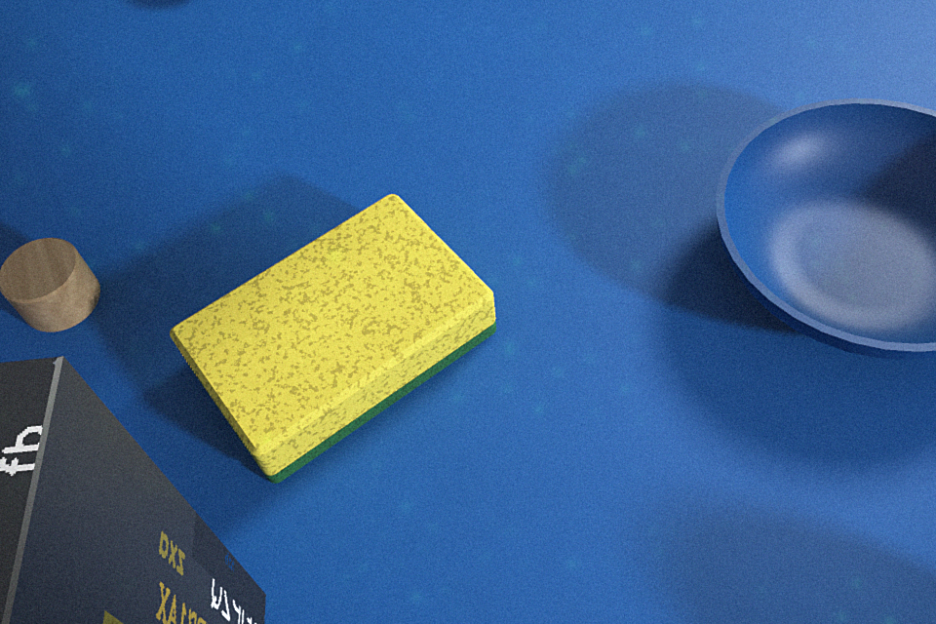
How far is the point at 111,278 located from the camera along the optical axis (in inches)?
15.25

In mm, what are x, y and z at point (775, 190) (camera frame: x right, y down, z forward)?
(124, -49, 374)

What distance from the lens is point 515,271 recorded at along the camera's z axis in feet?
1.225

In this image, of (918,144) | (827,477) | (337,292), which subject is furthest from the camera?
(918,144)

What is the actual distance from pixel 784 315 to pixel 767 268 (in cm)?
4.1

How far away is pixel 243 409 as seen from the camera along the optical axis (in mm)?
318

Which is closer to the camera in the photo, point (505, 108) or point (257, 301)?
point (257, 301)

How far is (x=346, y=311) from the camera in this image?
33.7 cm

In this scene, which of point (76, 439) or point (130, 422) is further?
point (130, 422)

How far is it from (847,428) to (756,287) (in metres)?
0.059

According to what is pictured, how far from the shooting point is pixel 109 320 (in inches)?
14.78

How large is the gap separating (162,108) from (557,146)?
19.0 cm

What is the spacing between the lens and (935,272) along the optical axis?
35.3 cm

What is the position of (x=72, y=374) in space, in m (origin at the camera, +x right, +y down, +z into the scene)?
(-0.078, 0.012, 0.183)

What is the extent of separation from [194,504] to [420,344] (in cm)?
9.8

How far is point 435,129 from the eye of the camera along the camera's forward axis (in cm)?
42.1

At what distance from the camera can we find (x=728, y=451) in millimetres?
323
